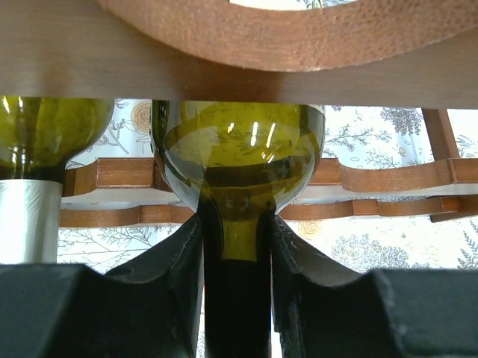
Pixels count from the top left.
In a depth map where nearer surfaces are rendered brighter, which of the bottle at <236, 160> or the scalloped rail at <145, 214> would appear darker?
the scalloped rail
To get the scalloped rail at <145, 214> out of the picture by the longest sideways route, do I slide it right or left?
right
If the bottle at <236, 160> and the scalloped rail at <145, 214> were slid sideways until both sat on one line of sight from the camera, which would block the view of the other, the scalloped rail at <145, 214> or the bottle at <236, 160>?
the bottle
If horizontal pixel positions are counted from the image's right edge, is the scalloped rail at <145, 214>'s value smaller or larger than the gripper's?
larger
